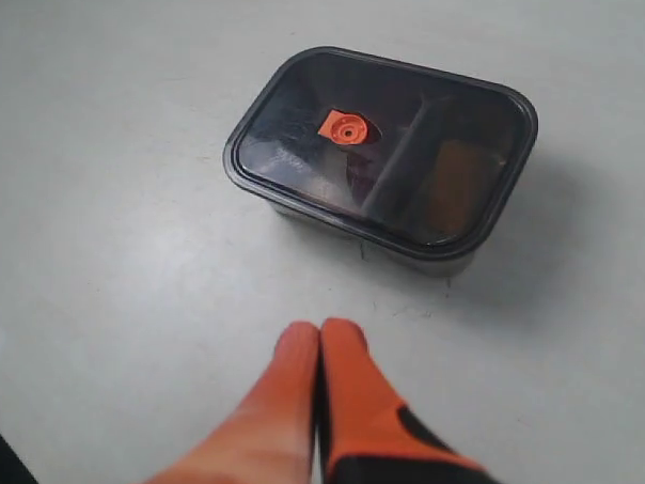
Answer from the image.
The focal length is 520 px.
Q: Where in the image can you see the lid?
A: (305, 92)
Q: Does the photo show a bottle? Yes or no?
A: no
